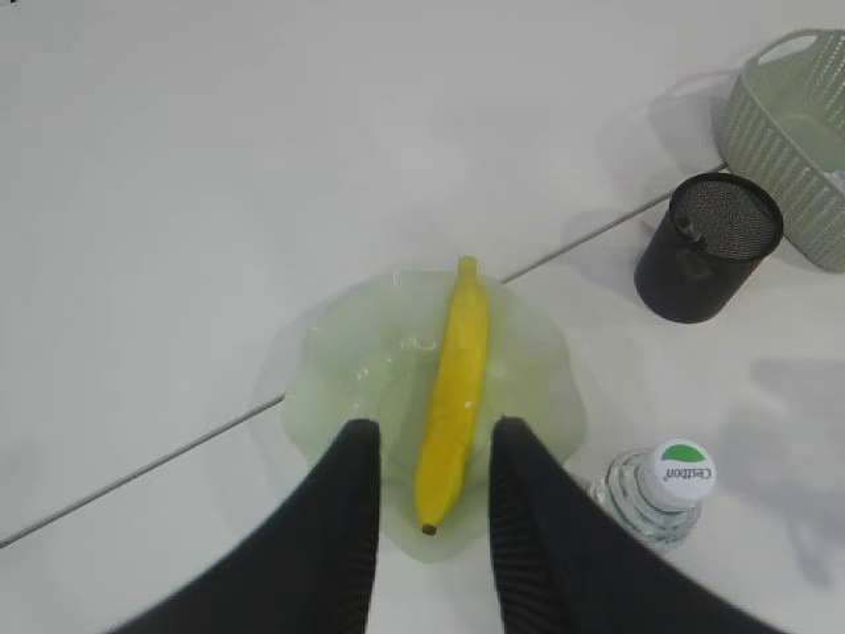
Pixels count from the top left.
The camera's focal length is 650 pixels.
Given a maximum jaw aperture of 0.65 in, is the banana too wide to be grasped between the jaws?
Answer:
Yep.
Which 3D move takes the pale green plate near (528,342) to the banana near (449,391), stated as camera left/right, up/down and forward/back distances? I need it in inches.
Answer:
Left by 2.5 in; down by 1.4 in; back by 0.8 in.
